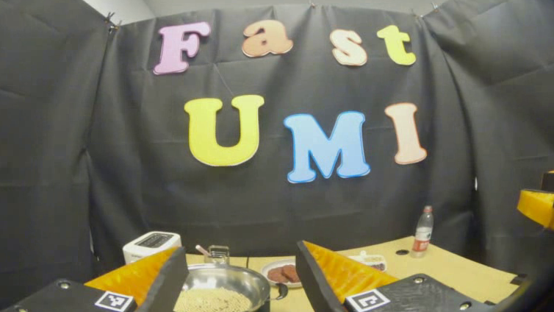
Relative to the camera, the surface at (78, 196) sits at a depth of 30.8 inches.
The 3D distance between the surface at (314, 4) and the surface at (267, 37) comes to 17.8 inches.
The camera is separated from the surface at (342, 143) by 41.0 inches.
